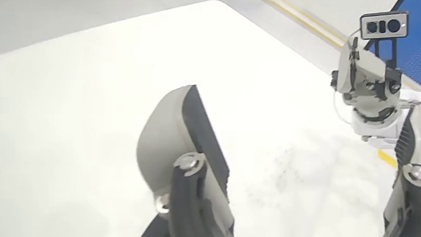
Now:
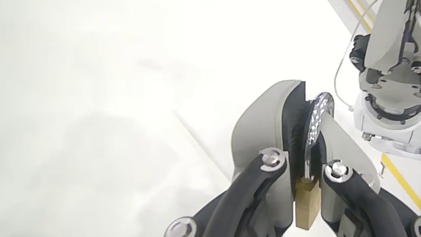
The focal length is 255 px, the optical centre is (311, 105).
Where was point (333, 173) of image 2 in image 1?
moved
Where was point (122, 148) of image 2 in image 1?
[107, 234]
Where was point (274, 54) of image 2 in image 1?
[240, 109]
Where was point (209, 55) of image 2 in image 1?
hidden
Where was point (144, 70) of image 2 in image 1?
[117, 161]
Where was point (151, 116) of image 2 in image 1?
[130, 199]
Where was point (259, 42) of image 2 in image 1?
[223, 103]
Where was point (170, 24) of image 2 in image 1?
[135, 115]
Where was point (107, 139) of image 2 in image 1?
[93, 230]
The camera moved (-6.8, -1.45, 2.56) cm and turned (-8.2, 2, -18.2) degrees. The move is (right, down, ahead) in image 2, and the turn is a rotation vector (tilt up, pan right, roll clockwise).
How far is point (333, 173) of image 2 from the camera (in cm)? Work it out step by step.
In image 1: it moved, so can't triangulate
Estimated depth: about 9.3 cm
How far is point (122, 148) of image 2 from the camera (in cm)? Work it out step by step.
In image 1: (107, 234)
Lens distortion: too large to triangulate
Estimated depth: about 21.3 cm
